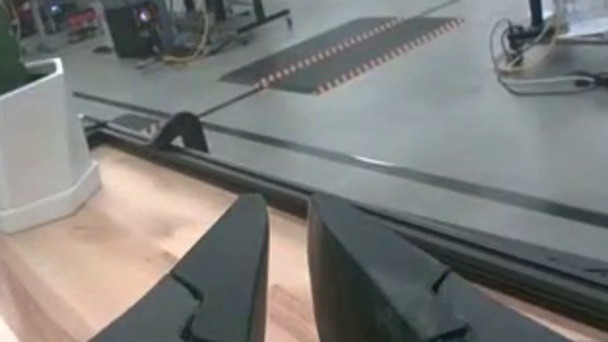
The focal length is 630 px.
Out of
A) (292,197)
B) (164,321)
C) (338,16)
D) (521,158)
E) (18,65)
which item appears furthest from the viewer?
(338,16)

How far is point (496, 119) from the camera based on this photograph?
2.81 metres

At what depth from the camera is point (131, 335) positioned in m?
0.06

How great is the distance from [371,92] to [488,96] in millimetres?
633

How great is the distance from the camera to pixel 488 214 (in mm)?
2140

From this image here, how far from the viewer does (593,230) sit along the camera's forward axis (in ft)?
6.42

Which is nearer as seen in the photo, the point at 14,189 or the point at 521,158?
the point at 14,189

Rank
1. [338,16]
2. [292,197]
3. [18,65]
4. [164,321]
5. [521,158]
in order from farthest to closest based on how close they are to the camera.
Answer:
[338,16] → [521,158] → [18,65] → [292,197] → [164,321]

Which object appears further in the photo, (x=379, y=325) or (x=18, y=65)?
(x=18, y=65)

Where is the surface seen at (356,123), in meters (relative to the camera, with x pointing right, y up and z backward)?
(0.242, 0.235, -3.076)

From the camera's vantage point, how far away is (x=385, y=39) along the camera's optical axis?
421.4cm

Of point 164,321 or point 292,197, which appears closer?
point 164,321

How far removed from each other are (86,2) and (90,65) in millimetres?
553

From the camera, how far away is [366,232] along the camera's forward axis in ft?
0.30

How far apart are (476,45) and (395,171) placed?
5.140 feet

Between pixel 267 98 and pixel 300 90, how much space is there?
197mm

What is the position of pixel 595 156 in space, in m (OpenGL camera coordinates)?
(1.014, 0.060, -2.352)

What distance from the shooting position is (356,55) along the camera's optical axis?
13.291 feet

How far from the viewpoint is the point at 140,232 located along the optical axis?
21.69 inches

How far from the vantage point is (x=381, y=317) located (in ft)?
0.24

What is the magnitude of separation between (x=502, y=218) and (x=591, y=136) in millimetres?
662

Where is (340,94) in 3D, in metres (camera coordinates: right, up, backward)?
(0.193, 0.429, -3.500)

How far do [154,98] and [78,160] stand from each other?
3.53 m
